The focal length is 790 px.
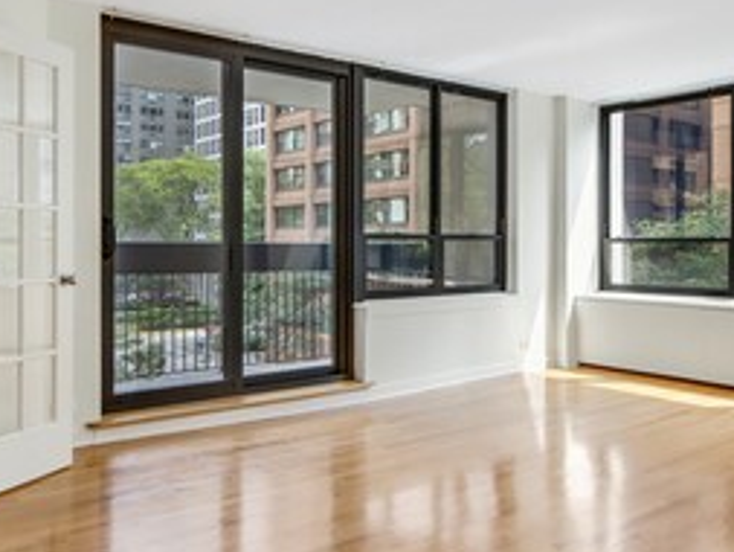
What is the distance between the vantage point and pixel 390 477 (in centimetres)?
386

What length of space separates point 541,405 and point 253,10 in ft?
10.5

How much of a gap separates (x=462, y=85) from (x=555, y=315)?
222 centimetres

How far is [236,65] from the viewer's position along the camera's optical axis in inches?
199

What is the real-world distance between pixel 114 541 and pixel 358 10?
2965 millimetres

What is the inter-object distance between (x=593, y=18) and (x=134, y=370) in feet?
11.2

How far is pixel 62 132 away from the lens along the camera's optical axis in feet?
13.0

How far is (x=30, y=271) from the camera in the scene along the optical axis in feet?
12.8

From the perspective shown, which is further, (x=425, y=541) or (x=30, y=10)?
(x=30, y=10)

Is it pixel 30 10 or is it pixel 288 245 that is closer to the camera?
pixel 30 10

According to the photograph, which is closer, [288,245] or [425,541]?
[425,541]

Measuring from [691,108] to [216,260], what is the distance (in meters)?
4.16

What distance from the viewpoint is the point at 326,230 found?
5614mm

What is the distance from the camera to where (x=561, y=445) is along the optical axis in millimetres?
4387

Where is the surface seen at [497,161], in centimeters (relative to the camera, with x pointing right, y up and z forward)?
(115, 100, 675)

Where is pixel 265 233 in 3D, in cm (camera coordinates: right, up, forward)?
(-66, 29, 533)

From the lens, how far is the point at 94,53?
4.42 m

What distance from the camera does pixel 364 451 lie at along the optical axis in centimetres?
434

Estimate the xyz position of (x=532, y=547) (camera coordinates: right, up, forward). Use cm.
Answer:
(63, -101, 294)

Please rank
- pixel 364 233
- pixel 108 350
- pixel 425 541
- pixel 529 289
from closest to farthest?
1. pixel 425 541
2. pixel 108 350
3. pixel 364 233
4. pixel 529 289

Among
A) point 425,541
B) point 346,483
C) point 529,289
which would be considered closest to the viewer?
point 425,541

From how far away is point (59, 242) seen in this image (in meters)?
4.00

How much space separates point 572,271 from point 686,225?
41.5 inches
